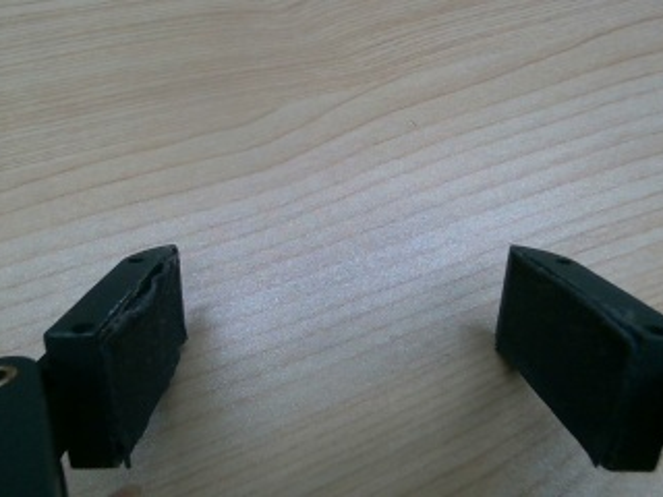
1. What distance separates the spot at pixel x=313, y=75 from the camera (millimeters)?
147 millimeters, roughly.
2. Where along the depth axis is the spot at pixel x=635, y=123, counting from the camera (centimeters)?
I'd estimate 14.4 centimeters.
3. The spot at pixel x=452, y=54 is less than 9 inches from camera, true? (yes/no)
Yes.
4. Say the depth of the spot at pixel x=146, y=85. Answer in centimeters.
The spot at pixel x=146, y=85 sits about 14.1 centimeters away.
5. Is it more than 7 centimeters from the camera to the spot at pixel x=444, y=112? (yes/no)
Yes.
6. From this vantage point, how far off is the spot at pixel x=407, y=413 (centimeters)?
That's 9.8 centimeters.
